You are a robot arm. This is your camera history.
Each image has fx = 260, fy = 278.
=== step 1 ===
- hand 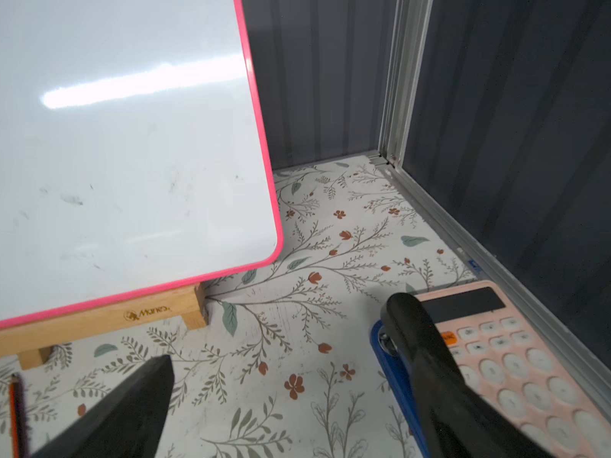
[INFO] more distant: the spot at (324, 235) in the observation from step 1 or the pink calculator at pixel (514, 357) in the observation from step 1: The spot at (324, 235) in the observation from step 1.
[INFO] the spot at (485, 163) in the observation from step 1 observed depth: 14 in.
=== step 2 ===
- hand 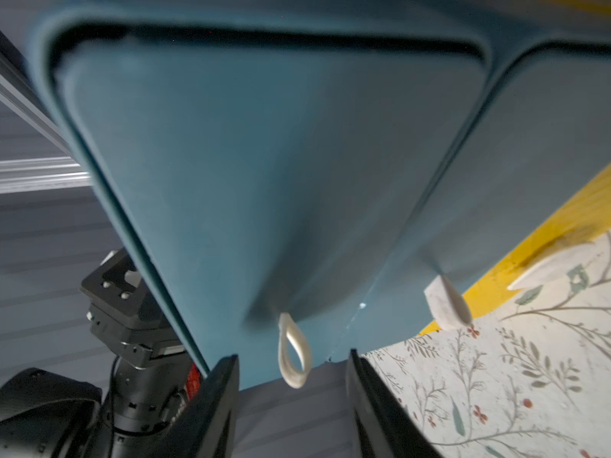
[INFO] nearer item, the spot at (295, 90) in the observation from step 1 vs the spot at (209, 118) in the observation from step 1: The spot at (209, 118) in the observation from step 1.
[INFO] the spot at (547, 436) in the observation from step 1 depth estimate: 7 in.
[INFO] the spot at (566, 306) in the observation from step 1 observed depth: 11 in.
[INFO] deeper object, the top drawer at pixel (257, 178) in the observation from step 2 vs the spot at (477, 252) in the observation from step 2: The spot at (477, 252) in the observation from step 2.
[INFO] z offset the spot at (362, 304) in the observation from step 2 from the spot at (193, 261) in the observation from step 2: 2 in.
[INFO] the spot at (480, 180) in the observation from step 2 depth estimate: 3 in.
